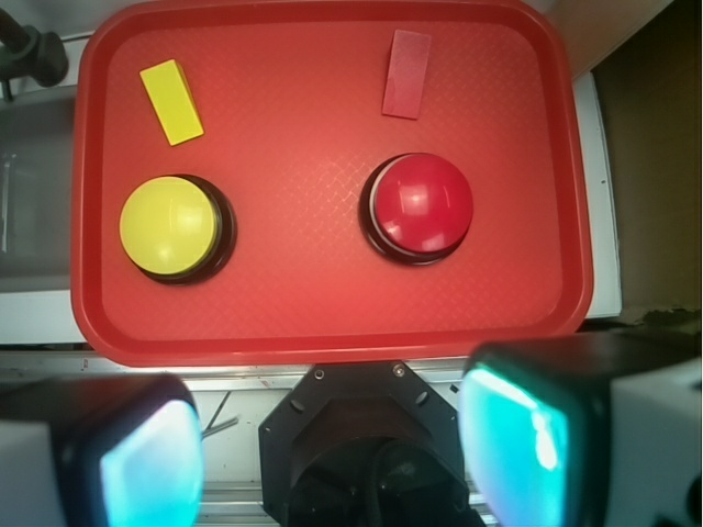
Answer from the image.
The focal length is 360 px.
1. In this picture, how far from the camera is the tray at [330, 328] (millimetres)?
292
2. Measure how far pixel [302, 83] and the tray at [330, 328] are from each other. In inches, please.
8.1
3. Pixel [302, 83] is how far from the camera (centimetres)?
30.3
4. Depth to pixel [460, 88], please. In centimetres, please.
30.5
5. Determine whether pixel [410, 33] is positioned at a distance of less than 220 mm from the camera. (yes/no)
No.
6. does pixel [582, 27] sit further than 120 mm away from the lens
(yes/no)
Yes.
